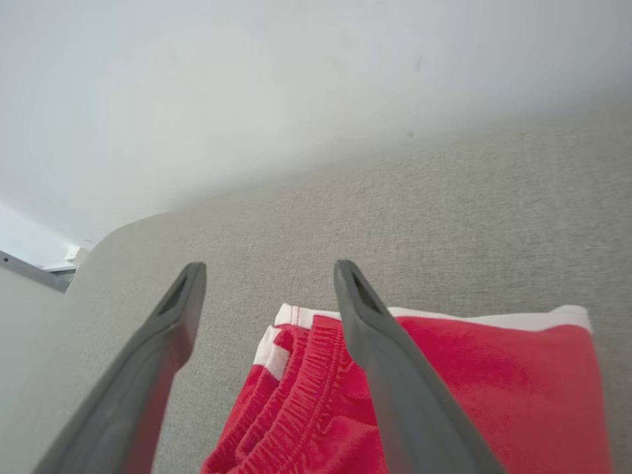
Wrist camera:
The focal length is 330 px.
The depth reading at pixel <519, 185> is 200 mm.
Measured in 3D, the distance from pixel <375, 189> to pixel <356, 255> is 61 mm.
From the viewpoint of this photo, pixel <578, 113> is 210 mm away.
